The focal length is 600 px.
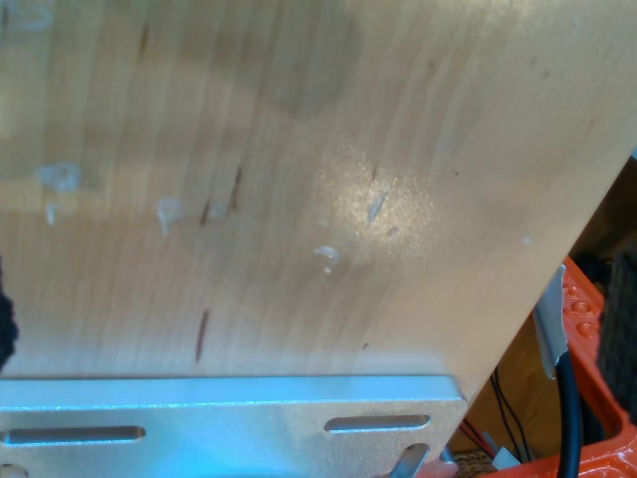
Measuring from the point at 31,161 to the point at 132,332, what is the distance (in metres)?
0.046

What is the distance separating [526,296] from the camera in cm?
16.5

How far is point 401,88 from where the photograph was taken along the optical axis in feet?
0.390

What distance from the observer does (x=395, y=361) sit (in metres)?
0.168

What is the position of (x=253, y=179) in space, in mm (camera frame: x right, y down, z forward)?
(-15, -12, 123)

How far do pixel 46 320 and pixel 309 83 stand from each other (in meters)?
0.075

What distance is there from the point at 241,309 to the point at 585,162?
87 millimetres

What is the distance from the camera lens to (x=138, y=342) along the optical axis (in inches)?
5.51

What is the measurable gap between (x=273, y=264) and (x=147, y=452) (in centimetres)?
6.1

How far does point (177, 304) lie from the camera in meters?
0.136

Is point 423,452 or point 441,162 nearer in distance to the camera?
point 441,162

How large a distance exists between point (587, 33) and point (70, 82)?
9.8 cm

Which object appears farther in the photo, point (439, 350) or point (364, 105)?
point (439, 350)

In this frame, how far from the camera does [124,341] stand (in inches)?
5.46

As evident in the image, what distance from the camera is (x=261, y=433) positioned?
161 millimetres

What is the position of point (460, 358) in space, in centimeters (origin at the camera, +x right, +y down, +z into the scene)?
(3.8, 3.5, 17.4)

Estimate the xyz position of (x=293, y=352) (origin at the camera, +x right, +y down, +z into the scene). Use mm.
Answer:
(-8, 29, 155)

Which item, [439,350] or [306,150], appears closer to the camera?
[306,150]

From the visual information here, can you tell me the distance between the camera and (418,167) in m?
0.131

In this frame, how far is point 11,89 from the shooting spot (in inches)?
3.98
